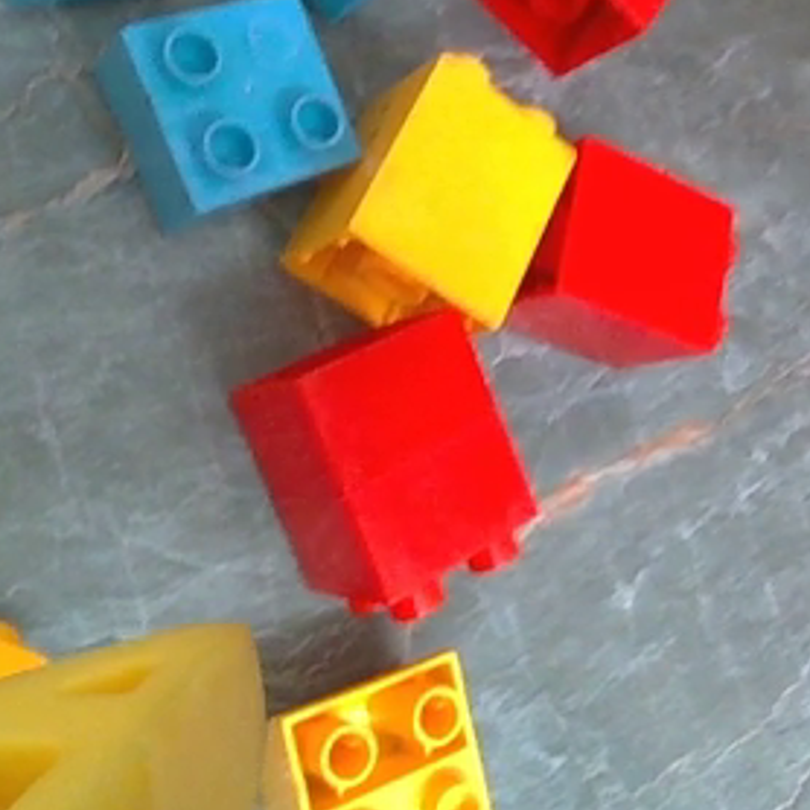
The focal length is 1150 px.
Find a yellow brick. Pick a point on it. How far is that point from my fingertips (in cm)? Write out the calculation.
Where the fingertips would meet: pixel (577, 677), depth: about 9.4 cm
Yellow brick: pixel (423, 228), depth: about 19.1 cm
Forward = object depth - fingertip depth = 19.1 - 9.4 = 9.7 cm
Right of the fingertips: about -2.4 cm
Down from the fingertips: about -3.9 cm
Total distance = sqrt(forward^2 + right^2 + down^2) = sqrt(9.7^2 + (-2.4)^2 + (-3.9)^2) = 10.7 cm
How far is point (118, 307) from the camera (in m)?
0.191
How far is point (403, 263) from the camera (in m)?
0.188
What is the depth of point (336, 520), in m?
0.180
